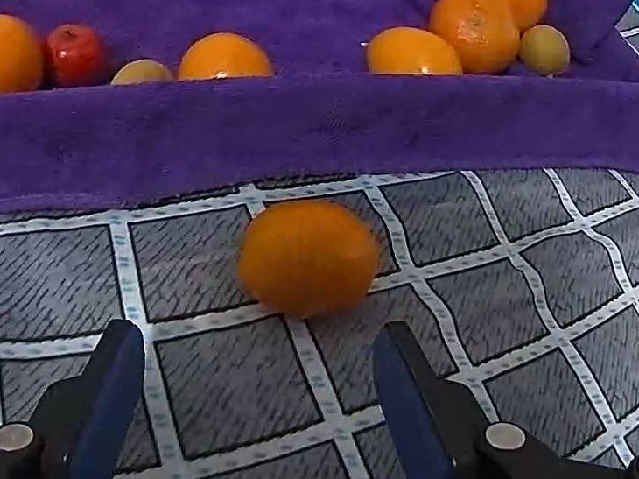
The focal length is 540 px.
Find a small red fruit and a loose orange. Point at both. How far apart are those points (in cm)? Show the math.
Small red fruit: at (75, 53), depth ≈ 17.4 cm
Loose orange: at (308, 257), depth ≈ 13.3 cm
Difference in the image plane ≈ 9.9 cm
Depth difference = 17.4 − 13.3 = 4.1 cm
Total distance = √(difference in the image plane² + depth difference²) = √(9.9² + 4.1²) = 10.7 cm
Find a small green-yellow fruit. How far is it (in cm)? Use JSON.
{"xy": [544, 48], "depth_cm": 22.7}
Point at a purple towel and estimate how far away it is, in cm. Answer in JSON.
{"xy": [179, 148], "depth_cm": 15.3}
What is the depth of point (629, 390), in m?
0.142
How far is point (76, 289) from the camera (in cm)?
14.1
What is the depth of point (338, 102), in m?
0.160
